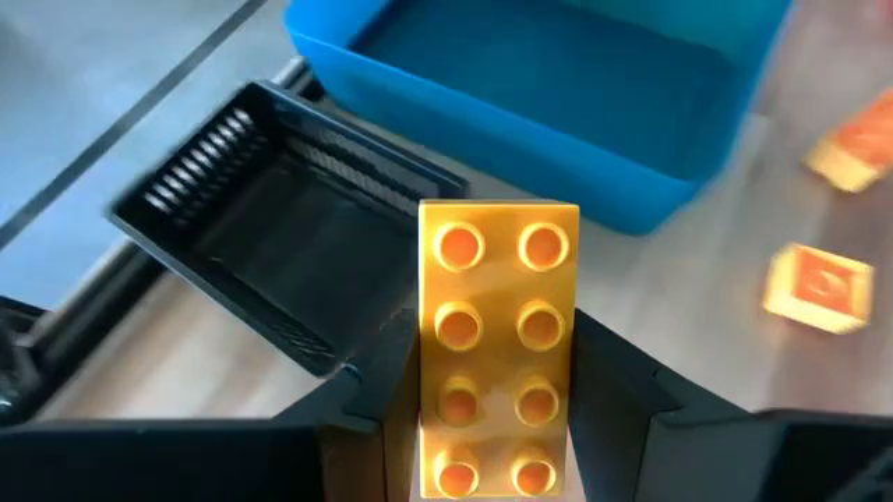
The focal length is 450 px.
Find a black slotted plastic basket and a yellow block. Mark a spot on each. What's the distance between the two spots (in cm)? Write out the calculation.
Black slotted plastic basket: pixel (274, 208), depth ≈ 28.3 cm
Yellow block: pixel (497, 246), depth ≈ 8.3 cm
Offset across the image ≈ 12.2 cm
Depth offset = 28.3 - 8.3 = 20.0 cm
Total distance = sqrt(offset across the image^2 + depth offset^2) = sqrt(12.2^2 + 20.0^2) = 23.4 cm
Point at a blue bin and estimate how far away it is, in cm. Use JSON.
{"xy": [581, 96], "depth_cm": 30.8}
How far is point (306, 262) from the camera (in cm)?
26.6
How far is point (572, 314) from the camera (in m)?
0.084
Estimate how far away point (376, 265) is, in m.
0.263
